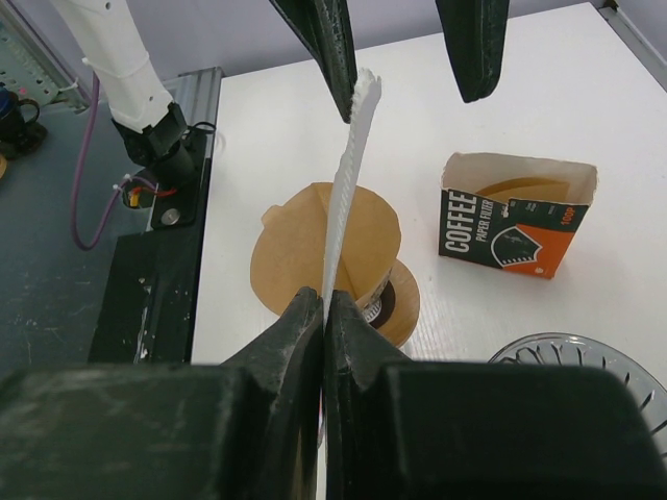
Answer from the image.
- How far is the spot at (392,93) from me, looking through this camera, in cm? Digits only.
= 69.5
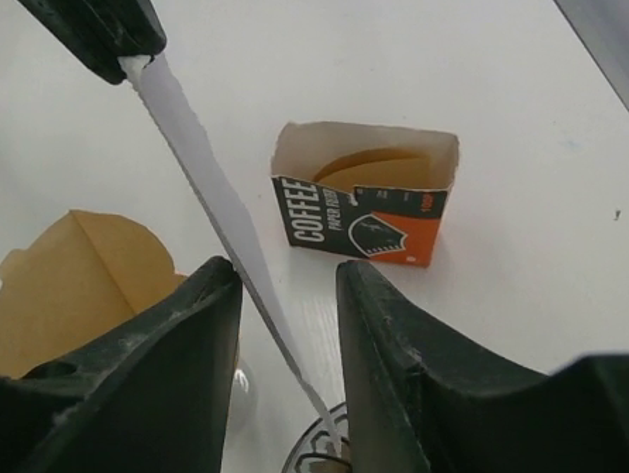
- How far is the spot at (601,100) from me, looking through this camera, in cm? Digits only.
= 58.6
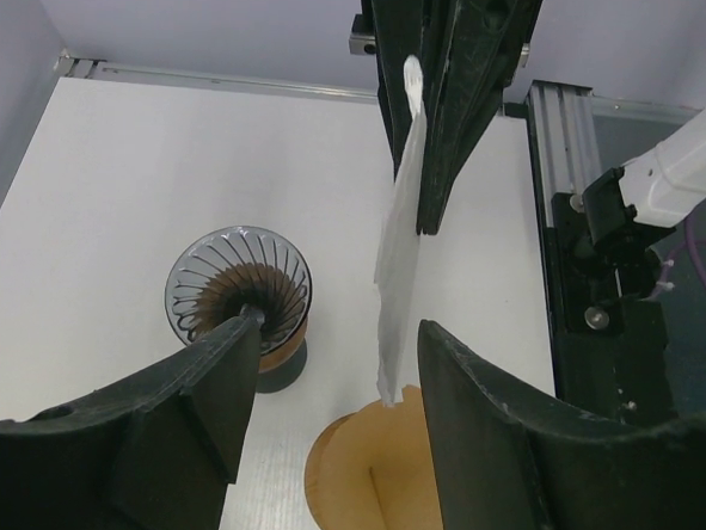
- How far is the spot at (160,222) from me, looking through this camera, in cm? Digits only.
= 59.4
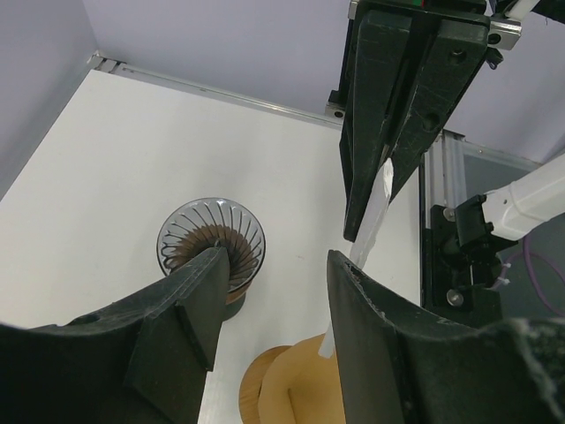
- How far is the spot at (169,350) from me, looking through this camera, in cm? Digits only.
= 7.9
